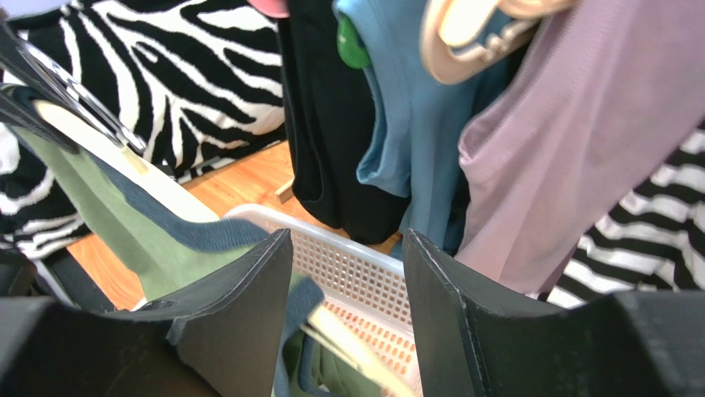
- Euclidean distance to the gripper's fingertips: which is smaller, that of the perforated white plastic basket seen at (358, 274) or that of the lilac garment seen at (598, 109)? Name the object.
- the lilac garment
- To be at the perforated white plastic basket seen at (358, 274), must the black cloth seen at (329, 106) go farther from the camera or closer to it?
- farther
- If the robot picked up the lilac garment seen at (598, 109), would it need to carry it left or right to reach the black cloth seen at (329, 106)?
- left
- Does the black cloth seen at (329, 106) need to move down or up in the image so that it reaches the perforated white plastic basket seen at (358, 274)?
- down
